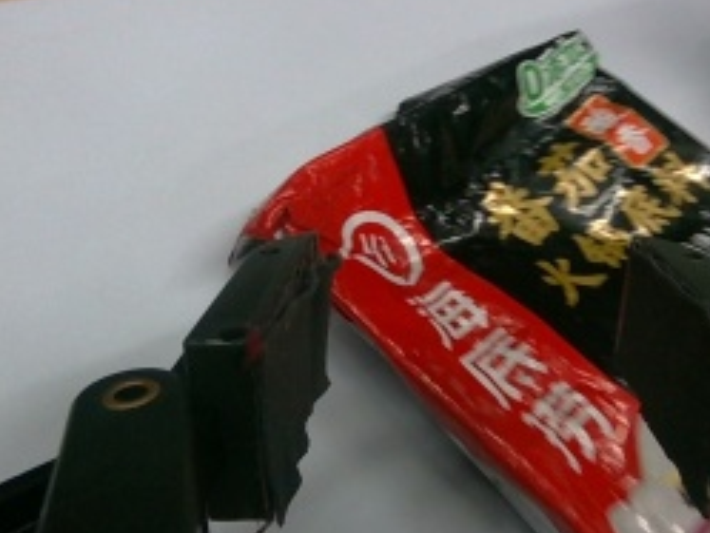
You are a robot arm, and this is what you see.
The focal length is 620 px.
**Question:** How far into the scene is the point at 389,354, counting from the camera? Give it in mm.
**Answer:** ~144 millimetres

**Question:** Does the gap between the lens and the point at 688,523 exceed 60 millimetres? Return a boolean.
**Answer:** True

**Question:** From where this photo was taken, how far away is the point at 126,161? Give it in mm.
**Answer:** ~201 millimetres

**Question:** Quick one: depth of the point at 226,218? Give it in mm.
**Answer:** ~192 millimetres

